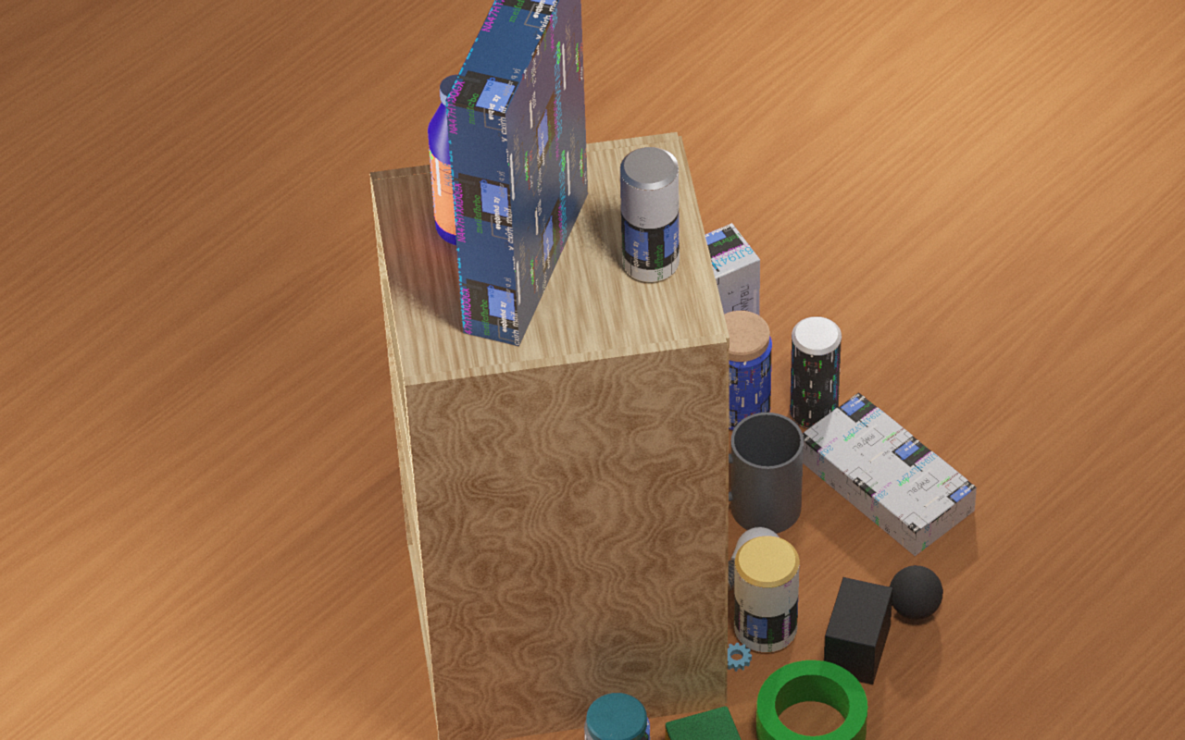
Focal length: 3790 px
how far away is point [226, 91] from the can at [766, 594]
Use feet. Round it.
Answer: 3 feet
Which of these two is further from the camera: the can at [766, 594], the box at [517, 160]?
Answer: the can
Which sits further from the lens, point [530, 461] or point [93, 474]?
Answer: point [93, 474]
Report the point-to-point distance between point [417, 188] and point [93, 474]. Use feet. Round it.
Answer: 2 feet
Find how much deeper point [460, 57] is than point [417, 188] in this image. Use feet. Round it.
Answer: 3 feet
